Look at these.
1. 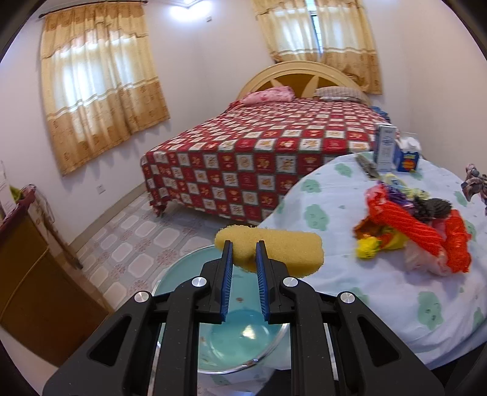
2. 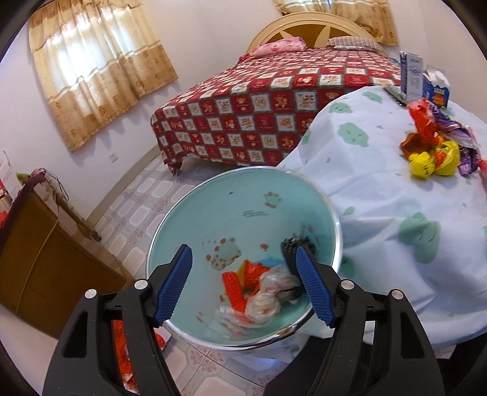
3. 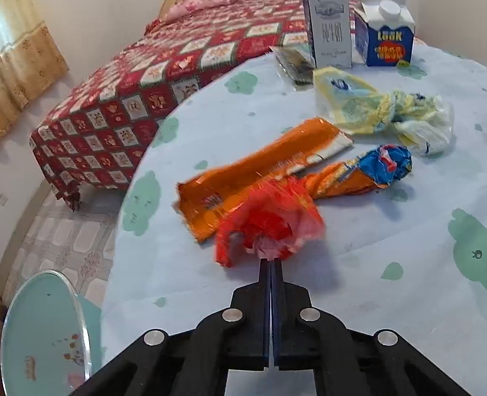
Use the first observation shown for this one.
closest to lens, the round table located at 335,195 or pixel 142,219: the round table located at 335,195
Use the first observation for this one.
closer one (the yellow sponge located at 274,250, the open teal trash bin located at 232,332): the yellow sponge
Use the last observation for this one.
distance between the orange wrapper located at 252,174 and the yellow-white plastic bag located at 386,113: 12cm
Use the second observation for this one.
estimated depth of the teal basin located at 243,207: 30cm
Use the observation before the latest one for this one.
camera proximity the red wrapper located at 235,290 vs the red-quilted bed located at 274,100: the red wrapper
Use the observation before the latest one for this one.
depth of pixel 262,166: 25cm
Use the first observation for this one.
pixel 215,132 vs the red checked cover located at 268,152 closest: the red checked cover located at 268,152
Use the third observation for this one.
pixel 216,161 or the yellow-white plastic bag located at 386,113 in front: the yellow-white plastic bag located at 386,113
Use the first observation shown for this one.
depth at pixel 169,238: 128cm
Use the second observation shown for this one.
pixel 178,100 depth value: 99cm
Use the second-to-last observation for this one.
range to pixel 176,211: 25cm
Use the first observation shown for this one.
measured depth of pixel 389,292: 16cm
